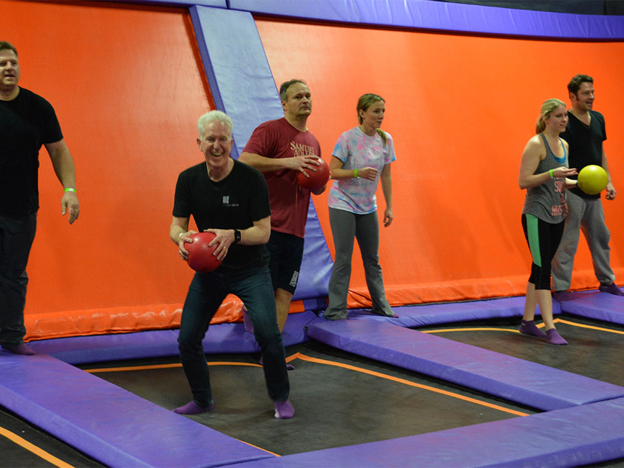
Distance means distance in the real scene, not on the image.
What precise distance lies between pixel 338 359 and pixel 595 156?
2.91 meters

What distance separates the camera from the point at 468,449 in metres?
2.88

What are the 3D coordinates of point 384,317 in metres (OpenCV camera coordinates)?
(0.54, 0.63, 5.31)

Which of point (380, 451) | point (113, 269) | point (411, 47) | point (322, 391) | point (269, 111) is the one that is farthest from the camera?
point (411, 47)

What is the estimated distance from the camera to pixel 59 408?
10.5ft

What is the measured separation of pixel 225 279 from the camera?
3.41m

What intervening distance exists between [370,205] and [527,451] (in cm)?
256

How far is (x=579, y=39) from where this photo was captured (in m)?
7.88

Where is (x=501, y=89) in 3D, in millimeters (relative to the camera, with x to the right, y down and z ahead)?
(1920, -1467, 7175)

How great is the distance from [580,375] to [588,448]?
1088mm

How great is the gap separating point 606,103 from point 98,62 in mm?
5292

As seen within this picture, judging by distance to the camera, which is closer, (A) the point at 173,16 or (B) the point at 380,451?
(B) the point at 380,451

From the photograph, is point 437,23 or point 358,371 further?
point 437,23

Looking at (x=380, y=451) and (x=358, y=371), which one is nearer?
(x=380, y=451)

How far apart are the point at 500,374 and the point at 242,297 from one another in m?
1.58

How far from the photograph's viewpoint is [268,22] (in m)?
6.38

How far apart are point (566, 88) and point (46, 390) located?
6.10 meters

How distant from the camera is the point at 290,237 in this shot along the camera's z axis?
4.19 m

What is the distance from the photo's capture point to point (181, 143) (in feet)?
17.6

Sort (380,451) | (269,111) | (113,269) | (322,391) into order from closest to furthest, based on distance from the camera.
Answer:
(380,451)
(322,391)
(113,269)
(269,111)

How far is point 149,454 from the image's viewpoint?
2712 millimetres

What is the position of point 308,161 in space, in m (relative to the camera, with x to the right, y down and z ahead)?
(-0.02, -0.41, 4.02)

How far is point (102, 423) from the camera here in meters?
3.02
